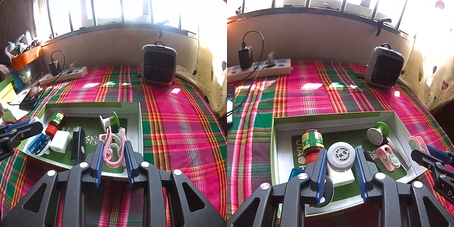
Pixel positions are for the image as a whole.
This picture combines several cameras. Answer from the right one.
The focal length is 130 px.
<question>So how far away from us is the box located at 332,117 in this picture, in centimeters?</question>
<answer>21.7 cm</answer>
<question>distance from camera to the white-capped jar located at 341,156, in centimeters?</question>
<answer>10.9 cm</answer>
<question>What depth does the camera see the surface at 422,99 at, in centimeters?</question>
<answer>53.4 cm</answer>
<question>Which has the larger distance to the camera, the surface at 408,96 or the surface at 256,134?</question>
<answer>The surface at 408,96</answer>
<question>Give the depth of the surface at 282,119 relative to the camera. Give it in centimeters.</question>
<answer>18.5 cm</answer>
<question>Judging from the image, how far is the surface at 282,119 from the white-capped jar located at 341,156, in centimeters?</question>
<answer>12.4 cm</answer>
